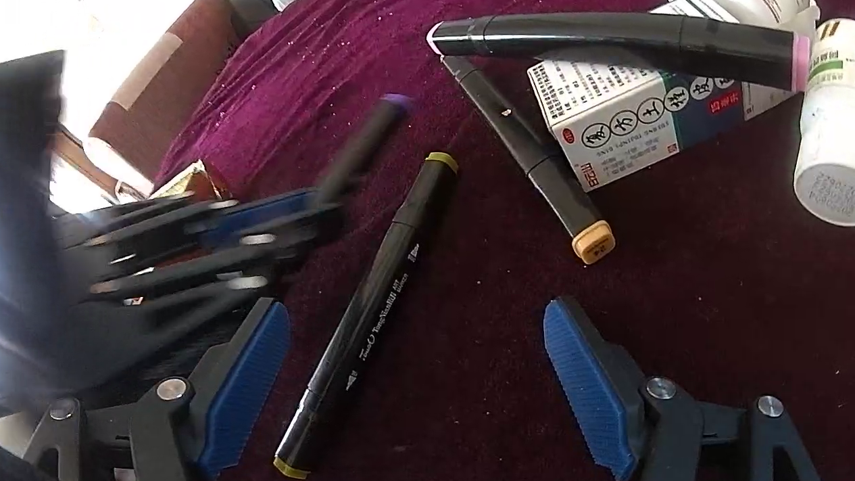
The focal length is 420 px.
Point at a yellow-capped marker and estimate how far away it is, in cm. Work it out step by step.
Location: (368, 315)
Opposite edges: (348, 306), (384, 324)
Apparent size = sqrt((384 - 348)**2 + (324 - 306)**2) = 40 px
Actual size ~ 1.5 cm
Depth = focal length * actual size / apparent size = 420 * 1.5 / 40 = 15.8 cm
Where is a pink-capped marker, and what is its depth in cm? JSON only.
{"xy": [625, 41], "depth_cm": 10.1}
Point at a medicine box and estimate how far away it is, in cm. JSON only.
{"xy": [632, 122], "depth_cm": 11.2}
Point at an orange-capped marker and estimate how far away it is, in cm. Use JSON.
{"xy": [530, 159], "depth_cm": 14.1}
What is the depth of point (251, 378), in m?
0.081
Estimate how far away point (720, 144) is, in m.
0.110
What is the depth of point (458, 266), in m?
0.152
